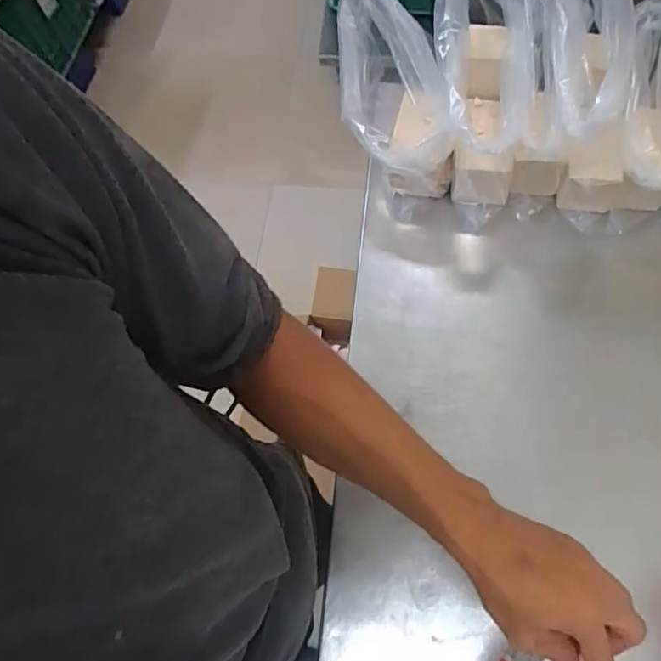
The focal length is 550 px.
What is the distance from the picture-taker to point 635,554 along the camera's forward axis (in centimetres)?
50.5

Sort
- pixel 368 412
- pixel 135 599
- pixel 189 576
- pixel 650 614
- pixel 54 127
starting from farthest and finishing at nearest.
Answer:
pixel 650 614 → pixel 368 412 → pixel 189 576 → pixel 135 599 → pixel 54 127

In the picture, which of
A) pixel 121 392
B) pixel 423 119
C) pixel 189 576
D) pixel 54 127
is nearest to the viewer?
pixel 54 127

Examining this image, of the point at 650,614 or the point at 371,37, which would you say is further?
the point at 371,37

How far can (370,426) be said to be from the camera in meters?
0.390

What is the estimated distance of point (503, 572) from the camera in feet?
1.103

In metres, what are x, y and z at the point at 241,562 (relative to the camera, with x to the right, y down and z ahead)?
(-0.046, 0.137, 0.355)

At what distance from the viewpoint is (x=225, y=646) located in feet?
1.187

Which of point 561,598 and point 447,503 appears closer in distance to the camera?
point 561,598

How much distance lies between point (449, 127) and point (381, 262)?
0.581 feet

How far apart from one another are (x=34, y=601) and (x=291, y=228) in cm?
180.3

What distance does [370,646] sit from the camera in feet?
1.652

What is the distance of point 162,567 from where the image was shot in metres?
0.284

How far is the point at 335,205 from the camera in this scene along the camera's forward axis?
1.847 m

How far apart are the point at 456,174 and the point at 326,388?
14.44 inches

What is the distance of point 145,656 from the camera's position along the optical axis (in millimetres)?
290

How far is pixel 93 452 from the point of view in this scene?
0.234 m

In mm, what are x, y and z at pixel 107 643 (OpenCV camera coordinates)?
(-88, 132, 266)

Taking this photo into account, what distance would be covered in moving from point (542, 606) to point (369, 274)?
0.406 m

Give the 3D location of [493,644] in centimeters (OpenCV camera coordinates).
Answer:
(14.7, 27.2, 47.4)

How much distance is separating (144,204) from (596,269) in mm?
545

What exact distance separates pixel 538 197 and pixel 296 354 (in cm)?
43.6

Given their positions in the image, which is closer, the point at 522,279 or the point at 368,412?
the point at 368,412
